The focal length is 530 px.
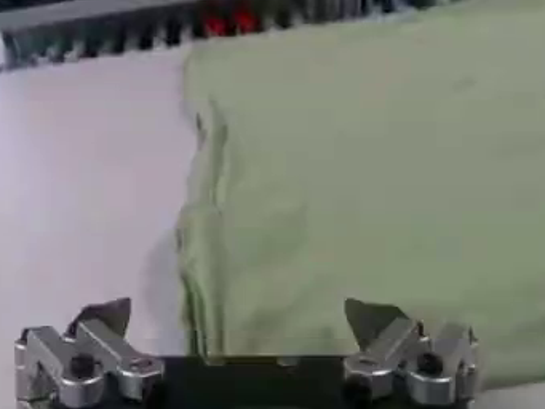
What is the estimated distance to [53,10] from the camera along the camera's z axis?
118.1 centimetres

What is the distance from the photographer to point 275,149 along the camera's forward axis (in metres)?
0.38

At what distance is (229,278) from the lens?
27.8 centimetres

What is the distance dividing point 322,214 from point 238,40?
33.4 cm

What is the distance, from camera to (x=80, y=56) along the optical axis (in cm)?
128.6

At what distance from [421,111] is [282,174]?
0.426 ft

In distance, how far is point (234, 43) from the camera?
573mm

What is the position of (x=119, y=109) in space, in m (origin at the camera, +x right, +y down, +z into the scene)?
(-0.141, -0.087, 0.467)

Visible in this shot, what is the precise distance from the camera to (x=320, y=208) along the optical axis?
12.65 inches

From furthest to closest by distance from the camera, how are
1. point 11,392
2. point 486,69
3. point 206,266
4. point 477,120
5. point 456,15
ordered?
point 456,15 > point 486,69 > point 477,120 > point 206,266 > point 11,392

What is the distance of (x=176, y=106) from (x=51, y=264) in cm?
21.0

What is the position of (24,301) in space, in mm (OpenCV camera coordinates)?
(-132, 52, 268)

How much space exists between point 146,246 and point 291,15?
124.3 centimetres

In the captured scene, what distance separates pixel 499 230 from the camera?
0.955 feet

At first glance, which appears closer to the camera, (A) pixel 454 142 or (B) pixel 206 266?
(B) pixel 206 266

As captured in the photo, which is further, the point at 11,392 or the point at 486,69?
the point at 486,69

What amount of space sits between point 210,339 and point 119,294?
0.06 meters

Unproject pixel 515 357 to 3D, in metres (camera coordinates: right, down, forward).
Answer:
(0.097, 0.061, 0.228)

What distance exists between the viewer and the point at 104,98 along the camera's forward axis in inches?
19.34

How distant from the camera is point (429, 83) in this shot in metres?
0.45

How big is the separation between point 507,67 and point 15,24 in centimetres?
114.6

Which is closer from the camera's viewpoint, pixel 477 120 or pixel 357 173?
pixel 357 173

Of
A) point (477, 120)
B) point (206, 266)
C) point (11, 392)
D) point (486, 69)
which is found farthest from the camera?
point (486, 69)
